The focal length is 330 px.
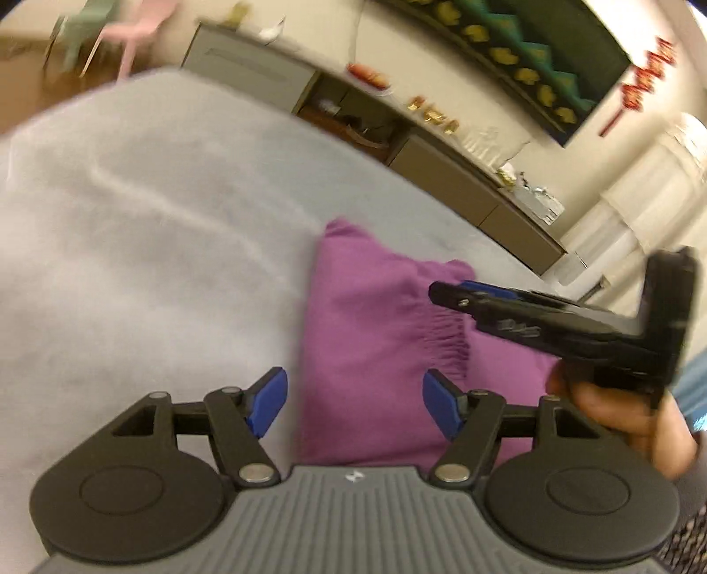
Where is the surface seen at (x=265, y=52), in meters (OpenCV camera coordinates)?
(-0.394, -1.108, 1.095)

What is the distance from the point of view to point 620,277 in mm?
1701

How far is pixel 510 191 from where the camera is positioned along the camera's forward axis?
171.1 cm

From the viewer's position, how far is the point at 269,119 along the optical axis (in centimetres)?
41.3

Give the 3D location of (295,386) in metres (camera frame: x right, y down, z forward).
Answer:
(-0.034, 0.045, 0.184)

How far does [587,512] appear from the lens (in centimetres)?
4.3

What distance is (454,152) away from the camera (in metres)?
1.44

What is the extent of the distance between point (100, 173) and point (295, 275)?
0.19 metres

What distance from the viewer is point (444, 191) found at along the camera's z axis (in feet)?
5.06

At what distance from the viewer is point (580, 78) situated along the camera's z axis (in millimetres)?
1186

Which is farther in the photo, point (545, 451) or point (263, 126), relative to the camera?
point (263, 126)

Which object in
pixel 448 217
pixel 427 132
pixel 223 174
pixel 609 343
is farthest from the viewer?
pixel 427 132

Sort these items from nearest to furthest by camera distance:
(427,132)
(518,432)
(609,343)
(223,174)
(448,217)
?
(518,432)
(609,343)
(223,174)
(448,217)
(427,132)

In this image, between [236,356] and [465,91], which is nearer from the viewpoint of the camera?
[236,356]

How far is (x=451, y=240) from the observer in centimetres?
48.1

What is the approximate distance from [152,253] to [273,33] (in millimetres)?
1537

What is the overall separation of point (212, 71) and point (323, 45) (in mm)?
580

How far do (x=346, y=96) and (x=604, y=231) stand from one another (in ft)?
5.53

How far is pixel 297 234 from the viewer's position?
0.28 metres

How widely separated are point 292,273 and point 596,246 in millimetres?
2107

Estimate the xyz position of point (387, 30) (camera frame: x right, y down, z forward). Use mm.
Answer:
(156, -1389, 1235)

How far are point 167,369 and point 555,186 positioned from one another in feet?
7.60

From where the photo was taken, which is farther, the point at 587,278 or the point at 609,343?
the point at 587,278
